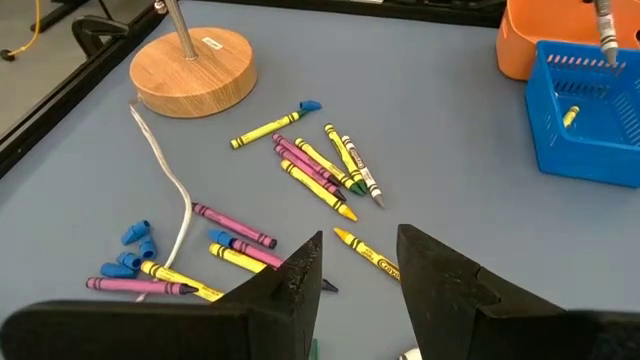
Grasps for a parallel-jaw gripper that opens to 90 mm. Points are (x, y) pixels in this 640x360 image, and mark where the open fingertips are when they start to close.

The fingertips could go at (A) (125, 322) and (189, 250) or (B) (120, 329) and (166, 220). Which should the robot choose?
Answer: A

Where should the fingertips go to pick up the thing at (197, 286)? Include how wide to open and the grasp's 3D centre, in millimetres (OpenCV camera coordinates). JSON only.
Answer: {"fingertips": [[141, 311], [171, 235]], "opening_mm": 61, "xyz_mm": [-128, 68, 250]}

